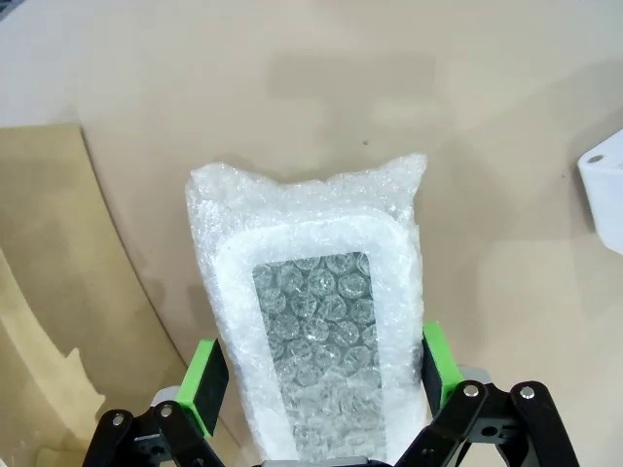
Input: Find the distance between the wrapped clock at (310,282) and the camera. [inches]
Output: 4.7
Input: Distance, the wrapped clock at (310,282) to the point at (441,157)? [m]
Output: 0.090
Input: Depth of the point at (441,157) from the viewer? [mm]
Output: 158
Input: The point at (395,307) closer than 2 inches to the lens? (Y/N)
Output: N
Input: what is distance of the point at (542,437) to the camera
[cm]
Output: 6.9
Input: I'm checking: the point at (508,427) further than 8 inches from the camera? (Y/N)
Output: N
